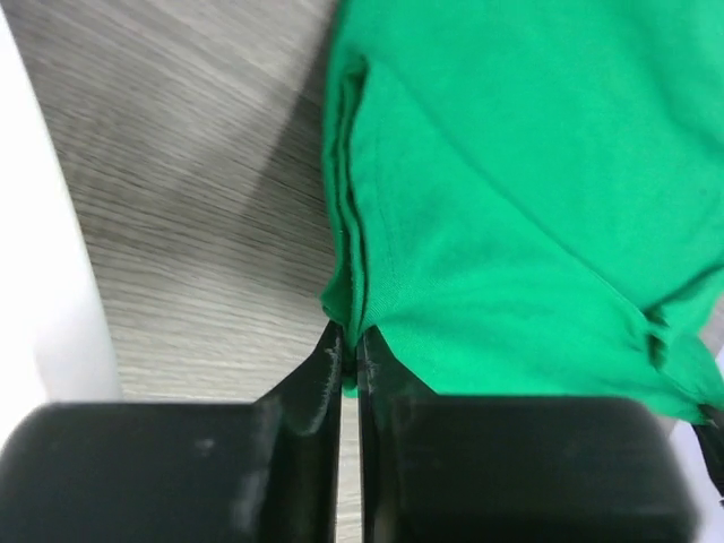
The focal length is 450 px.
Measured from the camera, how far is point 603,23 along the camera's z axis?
235mm

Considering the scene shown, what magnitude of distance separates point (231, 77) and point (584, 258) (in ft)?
0.869

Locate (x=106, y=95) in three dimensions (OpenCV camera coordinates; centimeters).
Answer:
(-7.5, -5.2, 12.9)

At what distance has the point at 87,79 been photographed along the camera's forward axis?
0.125 m

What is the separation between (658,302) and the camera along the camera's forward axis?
0.415 meters

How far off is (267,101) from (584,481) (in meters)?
0.154

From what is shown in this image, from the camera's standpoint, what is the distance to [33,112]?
0.391 feet

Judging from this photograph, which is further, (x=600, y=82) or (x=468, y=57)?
(x=600, y=82)

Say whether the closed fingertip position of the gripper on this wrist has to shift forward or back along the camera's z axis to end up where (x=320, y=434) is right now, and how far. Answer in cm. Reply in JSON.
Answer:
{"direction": "back", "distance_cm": 10.7}

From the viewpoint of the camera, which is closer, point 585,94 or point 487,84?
point 487,84

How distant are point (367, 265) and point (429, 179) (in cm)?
5.1

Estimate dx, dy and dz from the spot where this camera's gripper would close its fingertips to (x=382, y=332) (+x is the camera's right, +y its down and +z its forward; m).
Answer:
(0.013, 0.010, 0.069)

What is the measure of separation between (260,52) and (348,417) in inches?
4.84

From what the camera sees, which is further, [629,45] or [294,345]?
[629,45]

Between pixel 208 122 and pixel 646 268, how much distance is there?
372mm

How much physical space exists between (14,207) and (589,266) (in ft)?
1.078

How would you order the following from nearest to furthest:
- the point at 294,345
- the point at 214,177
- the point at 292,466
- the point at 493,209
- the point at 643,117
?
the point at 292,466
the point at 214,177
the point at 294,345
the point at 493,209
the point at 643,117

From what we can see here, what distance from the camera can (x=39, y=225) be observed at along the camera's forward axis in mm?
127

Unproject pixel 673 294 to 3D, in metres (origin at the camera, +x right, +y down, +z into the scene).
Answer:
(0.302, 0.020, 0.428)

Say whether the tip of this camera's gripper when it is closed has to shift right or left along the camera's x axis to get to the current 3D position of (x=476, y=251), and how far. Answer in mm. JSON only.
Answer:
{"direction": "right", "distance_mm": 64}

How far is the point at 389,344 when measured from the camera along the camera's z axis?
0.735ft

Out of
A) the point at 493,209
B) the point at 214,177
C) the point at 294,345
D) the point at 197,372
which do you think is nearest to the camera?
the point at 214,177

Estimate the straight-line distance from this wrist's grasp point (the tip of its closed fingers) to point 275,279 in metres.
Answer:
0.050

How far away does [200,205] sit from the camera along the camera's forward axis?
156 mm

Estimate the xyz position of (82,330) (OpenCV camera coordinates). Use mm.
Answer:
(-92, 19, 144)

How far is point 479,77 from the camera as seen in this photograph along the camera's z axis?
0.204 meters

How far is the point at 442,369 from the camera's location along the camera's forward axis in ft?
0.834
